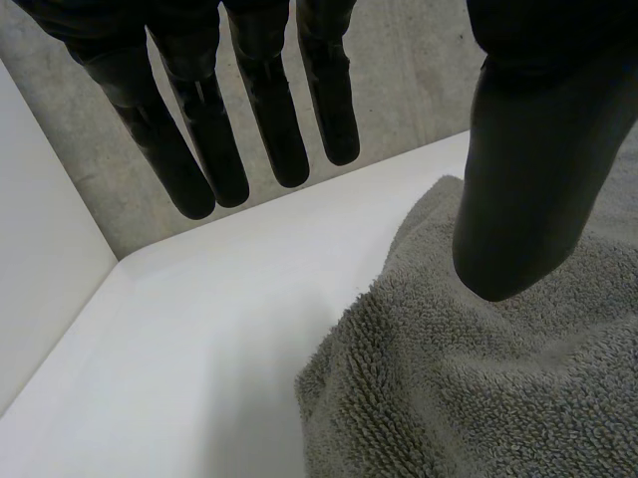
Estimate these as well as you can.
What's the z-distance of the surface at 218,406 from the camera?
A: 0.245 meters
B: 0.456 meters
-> A
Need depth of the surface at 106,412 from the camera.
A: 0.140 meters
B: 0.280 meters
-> B
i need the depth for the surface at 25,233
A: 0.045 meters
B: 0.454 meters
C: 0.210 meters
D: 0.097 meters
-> B
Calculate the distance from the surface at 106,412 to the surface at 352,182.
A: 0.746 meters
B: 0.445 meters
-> B
